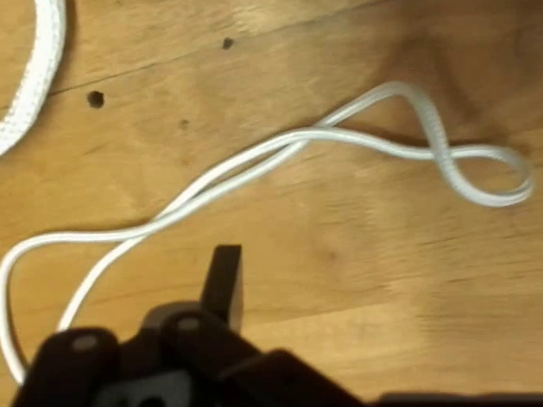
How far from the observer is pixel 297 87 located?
28.3cm

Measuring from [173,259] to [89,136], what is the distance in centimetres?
8.1

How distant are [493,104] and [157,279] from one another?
204mm

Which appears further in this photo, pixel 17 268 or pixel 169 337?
pixel 17 268

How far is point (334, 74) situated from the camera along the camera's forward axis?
277 mm

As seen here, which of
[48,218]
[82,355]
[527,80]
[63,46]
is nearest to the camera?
[82,355]

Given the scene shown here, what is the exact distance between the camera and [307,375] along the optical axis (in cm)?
9.3

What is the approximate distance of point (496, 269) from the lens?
29.3 centimetres

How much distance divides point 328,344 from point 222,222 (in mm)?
91

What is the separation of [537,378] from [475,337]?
0.040 m

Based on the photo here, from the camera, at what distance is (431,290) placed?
0.999 feet

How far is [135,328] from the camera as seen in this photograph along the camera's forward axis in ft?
1.153

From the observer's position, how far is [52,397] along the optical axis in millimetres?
95

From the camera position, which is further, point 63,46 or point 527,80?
point 63,46

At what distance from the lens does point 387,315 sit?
1.032 feet

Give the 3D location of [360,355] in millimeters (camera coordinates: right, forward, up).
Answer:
(50, 326, -85)

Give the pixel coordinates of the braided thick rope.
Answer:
[52,17]

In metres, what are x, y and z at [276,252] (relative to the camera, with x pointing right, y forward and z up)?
(0.003, 0.316, -0.026)
